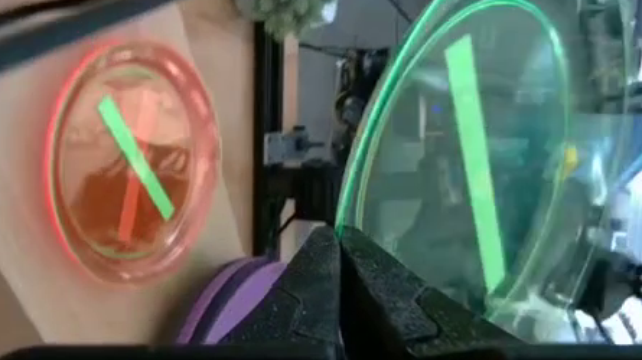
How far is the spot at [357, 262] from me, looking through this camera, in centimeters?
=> 8.4 centimeters
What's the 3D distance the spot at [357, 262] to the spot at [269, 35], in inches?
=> 28.5 inches
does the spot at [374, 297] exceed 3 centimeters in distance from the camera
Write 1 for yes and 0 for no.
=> 1
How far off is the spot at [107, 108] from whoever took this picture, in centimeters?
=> 26.5 centimeters
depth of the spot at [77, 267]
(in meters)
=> 0.264 meters
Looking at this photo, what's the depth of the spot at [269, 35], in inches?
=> 29.8 inches
